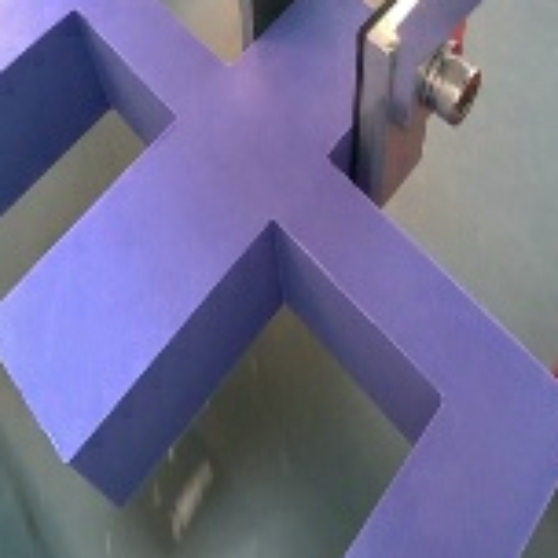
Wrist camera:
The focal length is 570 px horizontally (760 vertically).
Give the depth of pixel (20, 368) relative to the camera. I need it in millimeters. 116
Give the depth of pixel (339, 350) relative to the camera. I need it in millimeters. 137
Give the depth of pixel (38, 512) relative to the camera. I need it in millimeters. 179
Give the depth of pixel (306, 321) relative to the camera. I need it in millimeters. 145
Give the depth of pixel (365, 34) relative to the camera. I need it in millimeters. 117
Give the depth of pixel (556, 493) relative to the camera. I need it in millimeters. 177
